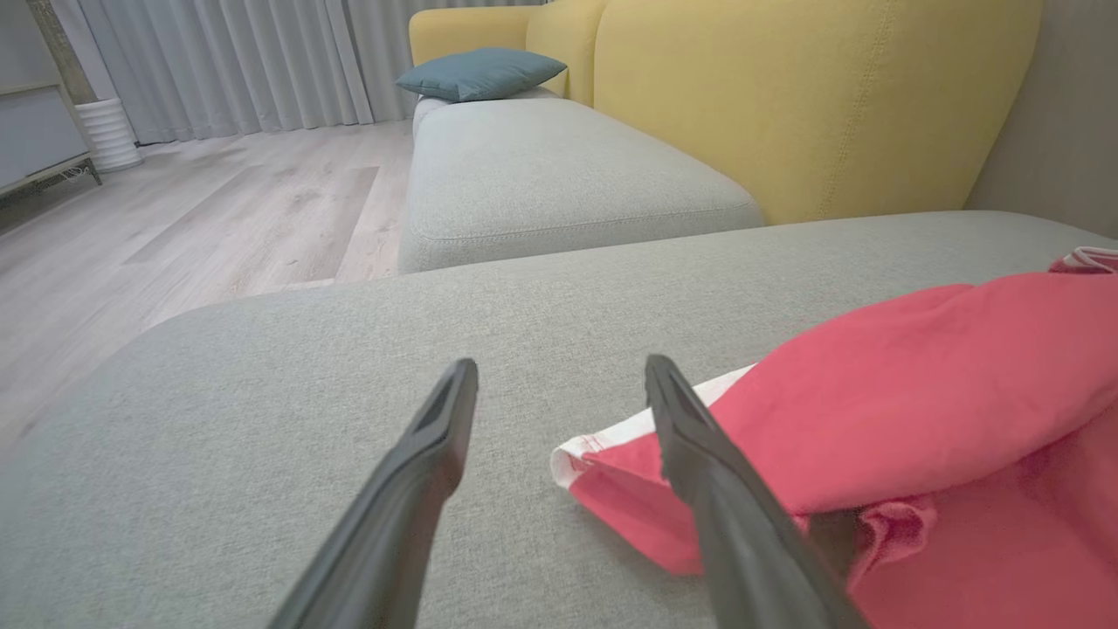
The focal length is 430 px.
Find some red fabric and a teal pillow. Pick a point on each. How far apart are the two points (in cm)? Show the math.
Red fabric: at (929, 411), depth ≈ 16.9 cm
Teal pillow: at (486, 72), depth ≈ 147.8 cm
Difference in the image plane ≈ 102.8 cm
Depth difference = 147.8 - 16.9 = 130.9 cm
Distance = sqrt(difference in the image plane^2 + depth difference^2) = sqrt(102.8^2 + 130.9^2) = 166.4 cm
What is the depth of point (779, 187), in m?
0.68
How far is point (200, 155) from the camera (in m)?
2.55
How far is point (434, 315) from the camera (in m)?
0.33
